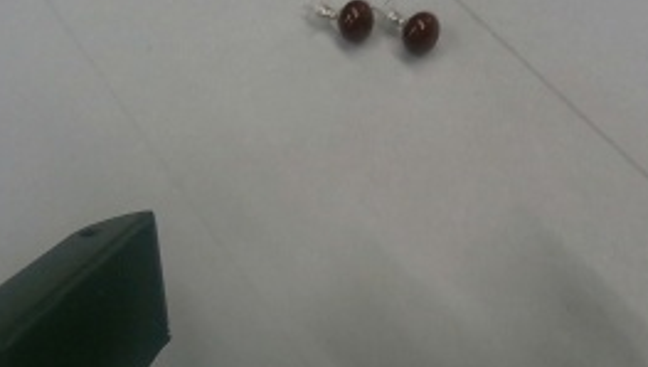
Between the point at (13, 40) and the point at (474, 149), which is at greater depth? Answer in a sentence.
From the camera's viewpoint, the farther of the point at (13, 40) and the point at (474, 149) is the point at (13, 40).

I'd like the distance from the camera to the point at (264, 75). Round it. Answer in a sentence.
From the viewpoint of this photo, the point at (264, 75) is 0.15 meters away.

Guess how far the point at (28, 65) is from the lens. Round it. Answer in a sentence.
The depth of the point at (28, 65) is 0.17 meters.

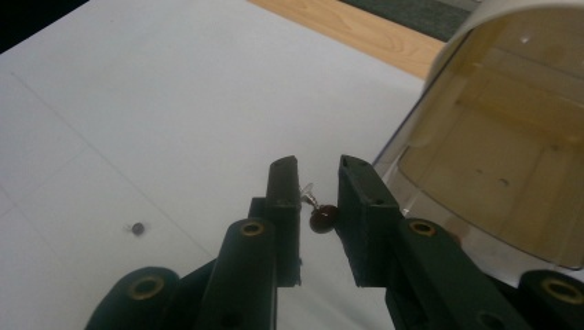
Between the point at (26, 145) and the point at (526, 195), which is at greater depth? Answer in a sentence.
From the camera's viewpoint, the farther of the point at (26, 145) and the point at (526, 195) is the point at (26, 145).

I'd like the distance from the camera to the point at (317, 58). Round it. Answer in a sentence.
From the viewpoint of this photo, the point at (317, 58) is 0.38 meters away.

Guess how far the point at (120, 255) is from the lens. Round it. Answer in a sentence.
The depth of the point at (120, 255) is 0.28 meters.

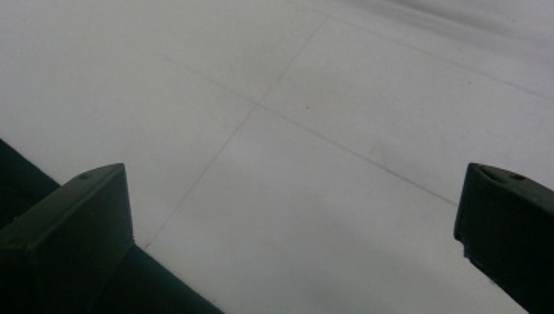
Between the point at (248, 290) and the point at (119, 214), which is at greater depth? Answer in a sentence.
From the camera's viewpoint, the farther of the point at (248, 290) and the point at (119, 214) is the point at (248, 290).

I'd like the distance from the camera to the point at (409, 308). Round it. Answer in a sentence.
From the viewpoint of this photo, the point at (409, 308) is 0.16 meters away.

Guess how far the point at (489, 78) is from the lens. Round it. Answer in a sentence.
The depth of the point at (489, 78) is 0.21 meters.

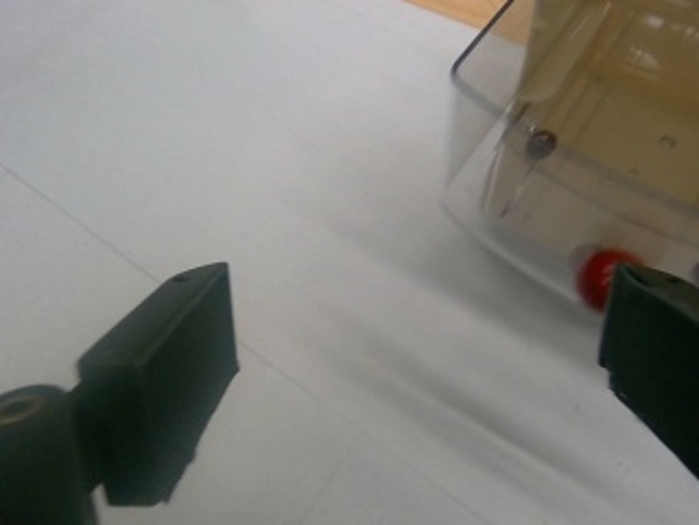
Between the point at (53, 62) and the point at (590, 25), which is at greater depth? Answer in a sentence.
From the camera's viewpoint, the farther of the point at (53, 62) and the point at (590, 25) is the point at (53, 62).

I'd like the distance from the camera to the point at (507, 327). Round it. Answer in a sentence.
From the viewpoint of this photo, the point at (507, 327) is 0.25 meters away.

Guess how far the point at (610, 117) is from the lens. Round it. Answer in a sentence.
The depth of the point at (610, 117) is 0.29 meters.

